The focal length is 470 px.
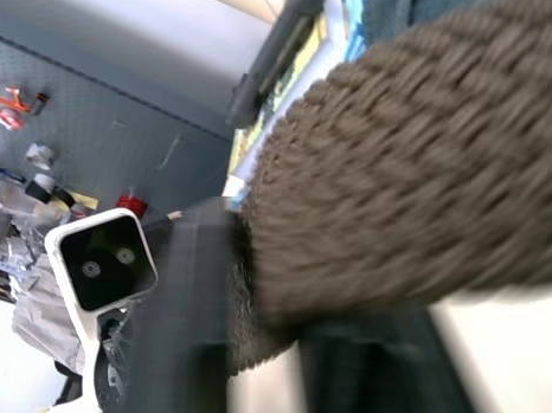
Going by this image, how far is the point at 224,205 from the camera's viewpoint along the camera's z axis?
0.282ft

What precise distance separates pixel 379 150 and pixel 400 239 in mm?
14

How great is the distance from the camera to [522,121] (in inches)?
2.55

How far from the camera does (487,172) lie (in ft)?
0.216

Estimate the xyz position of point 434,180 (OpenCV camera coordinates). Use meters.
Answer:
(0.023, -0.004, 0.068)

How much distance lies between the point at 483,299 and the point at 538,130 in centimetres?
2.5

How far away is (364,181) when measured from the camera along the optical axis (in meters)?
0.074

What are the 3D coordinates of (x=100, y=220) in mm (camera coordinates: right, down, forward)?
(-86, 7, 221)

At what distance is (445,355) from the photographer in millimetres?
71

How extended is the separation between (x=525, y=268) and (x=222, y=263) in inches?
1.64

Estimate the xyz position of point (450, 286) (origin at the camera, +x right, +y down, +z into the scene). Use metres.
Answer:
(0.025, 0.011, 0.068)

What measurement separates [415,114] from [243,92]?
56.8 centimetres

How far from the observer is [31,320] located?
1228 mm

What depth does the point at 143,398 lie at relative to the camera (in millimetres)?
64

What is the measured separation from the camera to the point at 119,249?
0.729 ft

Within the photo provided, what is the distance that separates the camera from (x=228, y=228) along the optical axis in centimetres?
7.8

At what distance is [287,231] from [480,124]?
0.032 m

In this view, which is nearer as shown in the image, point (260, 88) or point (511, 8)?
point (511, 8)

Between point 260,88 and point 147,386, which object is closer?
point 147,386

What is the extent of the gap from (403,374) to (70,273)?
0.613 feet

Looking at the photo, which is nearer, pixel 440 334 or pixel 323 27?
pixel 440 334
